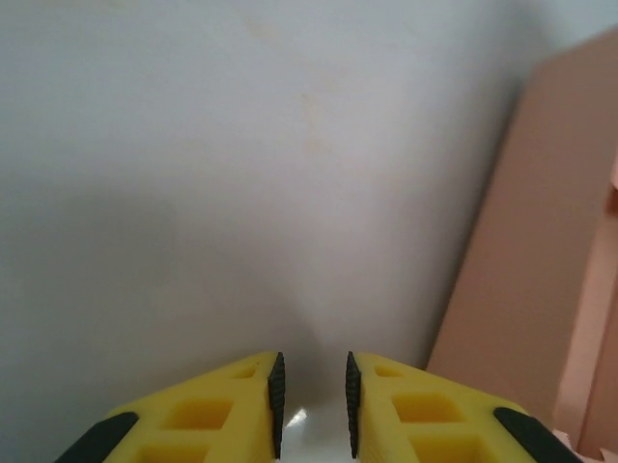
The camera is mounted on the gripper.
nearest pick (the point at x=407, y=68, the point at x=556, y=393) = point at x=556, y=393
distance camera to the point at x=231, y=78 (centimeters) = 9.0
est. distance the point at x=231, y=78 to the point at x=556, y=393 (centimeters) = 10.2
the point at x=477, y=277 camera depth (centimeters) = 11.4
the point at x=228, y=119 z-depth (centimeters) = 9.0
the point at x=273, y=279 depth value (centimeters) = 9.5
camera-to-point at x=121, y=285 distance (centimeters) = 7.9
